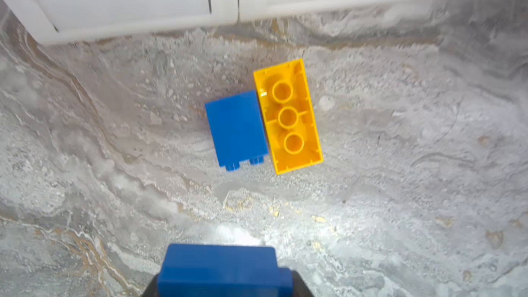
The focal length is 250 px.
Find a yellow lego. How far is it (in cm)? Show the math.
Pixel: (282, 87)
Opposite edges: (277, 65), (300, 168)
Apparent size = sqrt((300 - 277)**2 + (168 - 65)**2) = 106 px
Real size ~ 6.4 cm
Depth = focal length * real size / apparent size = 250 * 6.4 / 106 = 15.1 cm
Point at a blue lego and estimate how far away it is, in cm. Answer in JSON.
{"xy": [224, 287], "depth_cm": 7.9}
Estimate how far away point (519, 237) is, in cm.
19.7
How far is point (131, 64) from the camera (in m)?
0.181
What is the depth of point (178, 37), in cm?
18.0
